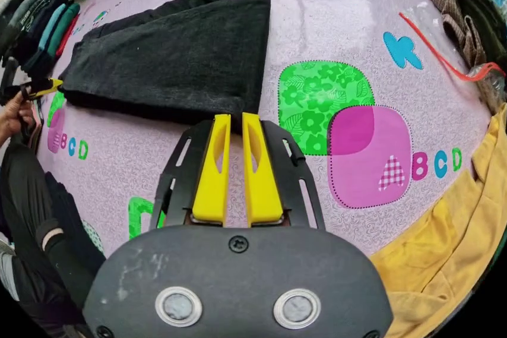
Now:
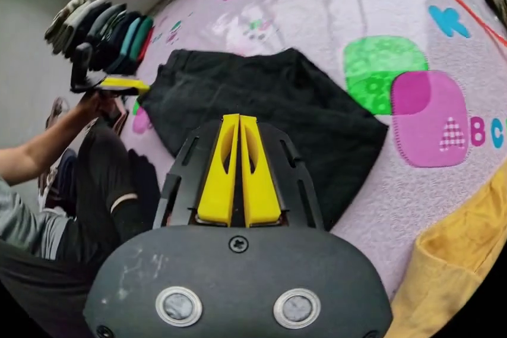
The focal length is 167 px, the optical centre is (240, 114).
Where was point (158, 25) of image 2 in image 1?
[83, 13]
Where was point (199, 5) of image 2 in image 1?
out of view
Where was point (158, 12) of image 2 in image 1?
out of view
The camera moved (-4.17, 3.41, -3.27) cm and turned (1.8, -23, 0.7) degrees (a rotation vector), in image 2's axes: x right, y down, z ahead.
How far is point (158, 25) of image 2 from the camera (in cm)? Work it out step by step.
Same point in image 1: (83, 13)
Lens distortion: too large to triangulate
Estimated depth ≈ 105.3 cm
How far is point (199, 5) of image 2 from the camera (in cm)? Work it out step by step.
Same point in image 1: out of view, so can't triangulate
Estimated depth ≈ 75.3 cm
